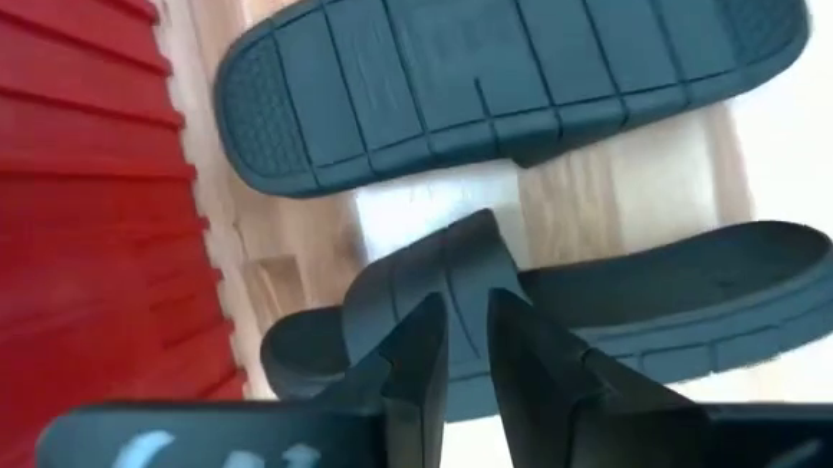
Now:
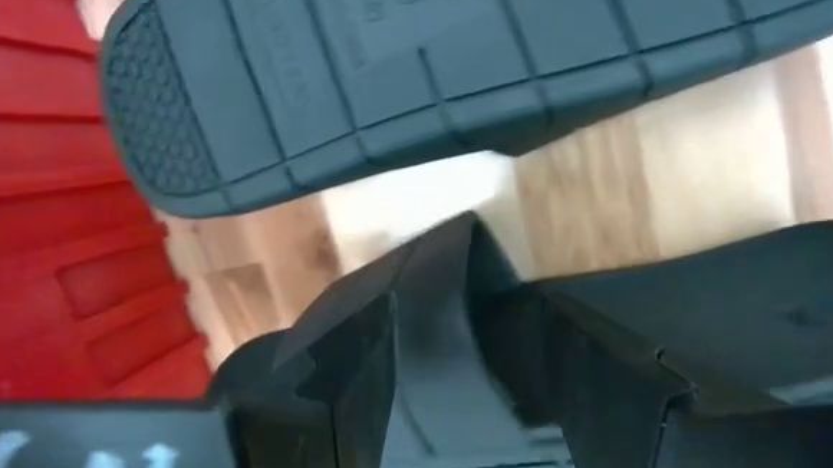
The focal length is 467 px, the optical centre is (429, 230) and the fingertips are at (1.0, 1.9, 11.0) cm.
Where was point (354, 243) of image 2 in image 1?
[380, 238]
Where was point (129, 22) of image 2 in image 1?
[251, 45]
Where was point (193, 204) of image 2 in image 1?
[285, 184]
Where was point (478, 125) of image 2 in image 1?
[514, 135]
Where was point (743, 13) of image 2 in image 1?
[682, 75]
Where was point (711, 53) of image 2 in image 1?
[664, 99]
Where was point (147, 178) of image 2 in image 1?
[246, 162]
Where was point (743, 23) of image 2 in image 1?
[682, 82]
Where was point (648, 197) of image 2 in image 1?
[617, 208]
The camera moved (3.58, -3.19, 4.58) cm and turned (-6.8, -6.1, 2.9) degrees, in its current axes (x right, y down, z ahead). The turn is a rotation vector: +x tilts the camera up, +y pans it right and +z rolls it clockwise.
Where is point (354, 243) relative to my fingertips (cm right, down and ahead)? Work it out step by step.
In image 1: (380, 238)
Lens distortion: small
Corrected for the turn = (380, 238) rotated by (6.8, 6.1, -2.9) degrees = (429, 184)
Shift in x = 429 - 354 = 75 px
Pixels from centre = 429 - 429 = 0 px
Depth = (focal length * move right - pixels from centre * move ahead) / shift = (467 * 3.58 - 0 * 4.58) / 75 = (1671.86 - 0) / 75 = 1671.86 / 75 = 22.3 cm
Right of the camera = (x - centre x) * depth / focal length = (354 - 429) * 22.3 / 467 = -3.6 cm
Down from the camera = (y - centre y) * depth / focal length = (243 - 230) * 22.3 / 467 = 0.6 cm
From the fingertips = (right, down, depth) - fingertips = (-3.6, 0.6, 22.3) - (1.0, 1.9, 11.0) = (-4.6, -1.3, 11.3) cm
Between the fingers? no
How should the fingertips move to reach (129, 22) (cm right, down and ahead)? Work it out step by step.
In image 1: (251, 45)
Lens distortion: small
Corrected for the turn = (251, 45) rotated by (6.8, 6.1, -2.9) degrees = (287, -6)
Shift in x = 287 - 129 = 158 px
Pixels from centre = 287 - 429 = -142 px
Depth = (focal length * move right - pixels from centre * move ahead) / shift = (467 * 3.58 - (-142) * 4.58) / 158 = (1671.86 - (-650.36)) / 158 = 2322.22 / 158 = 14.7 cm
Right of the camera ≈ -9.6 cm
Down from the camera ≈ -6.7 cm
From the fingertips = (right, down, depth) - fingertips = (-9.6, -6.7, 14.7) - (1.0, 1.9, 11.0) = (-10.6, -8.6, 3.7) cm
Between the fingers? no
